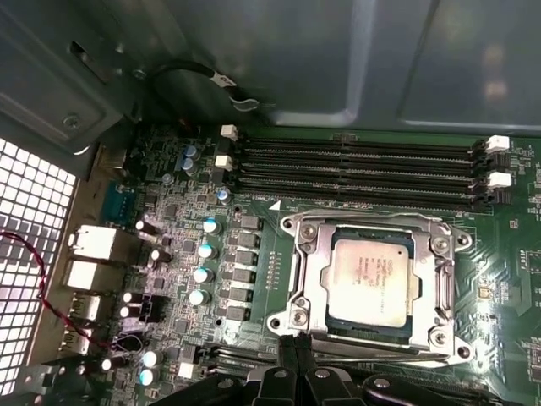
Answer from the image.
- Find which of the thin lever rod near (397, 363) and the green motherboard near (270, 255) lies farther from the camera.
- The green motherboard
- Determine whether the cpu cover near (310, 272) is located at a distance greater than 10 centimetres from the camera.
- Yes
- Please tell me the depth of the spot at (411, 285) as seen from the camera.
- Around 17.0 centimetres
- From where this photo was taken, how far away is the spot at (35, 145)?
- Around 15.8 centimetres
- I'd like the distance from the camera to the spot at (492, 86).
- Around 15.5 centimetres
